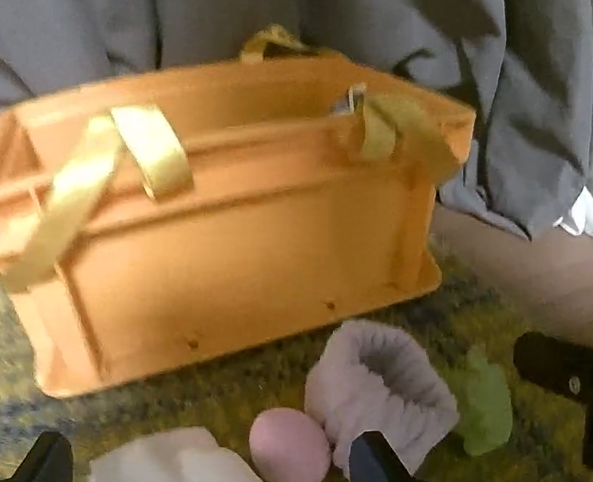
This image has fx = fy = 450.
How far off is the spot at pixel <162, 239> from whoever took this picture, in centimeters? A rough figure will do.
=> 22 cm.
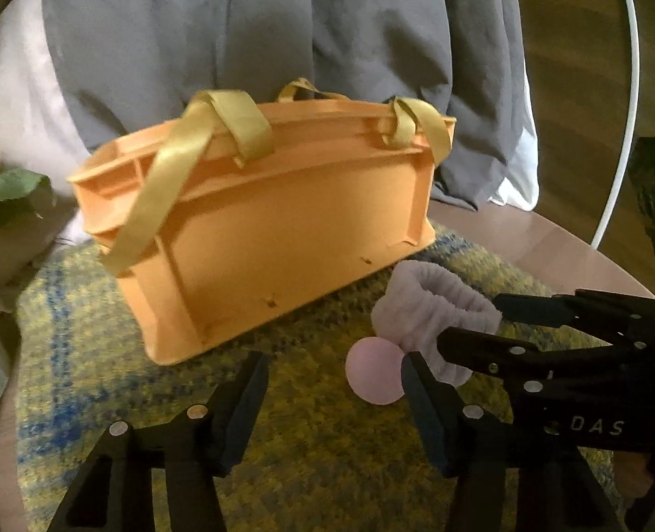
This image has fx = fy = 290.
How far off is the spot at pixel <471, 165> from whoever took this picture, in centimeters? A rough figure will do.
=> 39 cm.
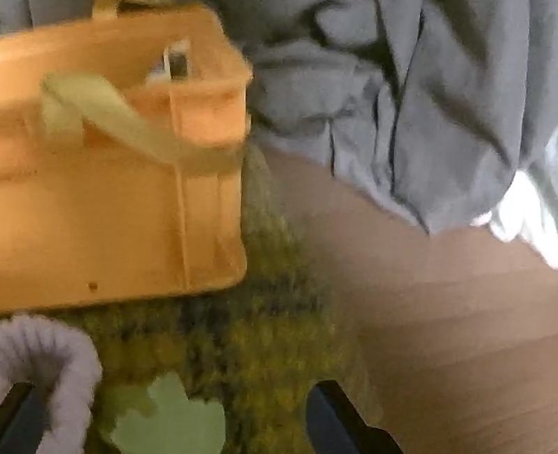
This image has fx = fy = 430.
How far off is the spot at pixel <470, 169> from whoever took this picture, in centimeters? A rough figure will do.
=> 32 cm.
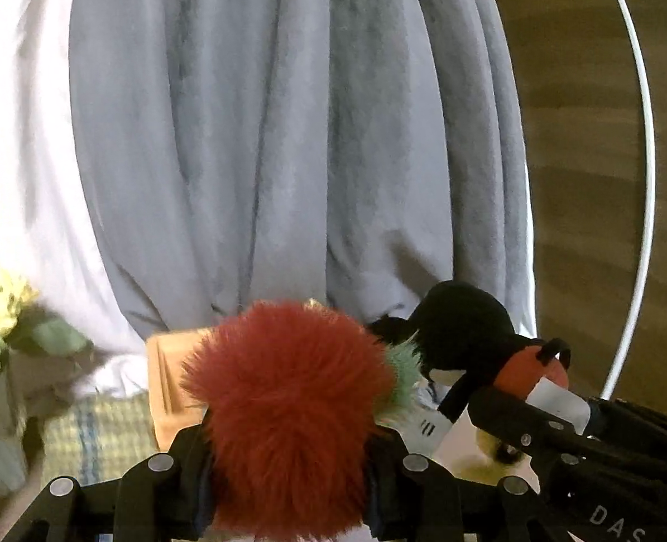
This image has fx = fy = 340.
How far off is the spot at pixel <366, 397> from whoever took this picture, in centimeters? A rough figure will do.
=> 9 cm.
